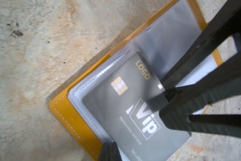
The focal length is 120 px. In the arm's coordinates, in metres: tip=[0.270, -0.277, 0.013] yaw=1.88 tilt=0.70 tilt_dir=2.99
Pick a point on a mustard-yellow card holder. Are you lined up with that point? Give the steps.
Mustard-yellow card holder: pixel (76, 119)
Going straight down, the gripper lands at: (104, 146)
Gap right in the picture ≈ -0.024 m
Gap up in the picture ≈ 0.022 m
Picture right, in the arm's axes = (cos(yaw), sin(yaw)) = (cos(1.88), sin(1.88)) = (-0.304, 0.953)
Picture up, in the arm's axes = (-sin(yaw), cos(yaw)) = (-0.953, -0.304)
Move = gap right × picture right + gap up × picture up = -0.024 × (-0.304, 0.953) + 0.022 × (-0.953, -0.304) = (-0.014, -0.030) m
Target = tip + move = (0.270, -0.277) + (-0.014, -0.030) = (0.256, -0.307) m
Distance to move = √((-0.014)² + (-0.030)²) = 0.033 m
Lined up (within 0.02 m)? 0.033 ≥ 0.02, so no
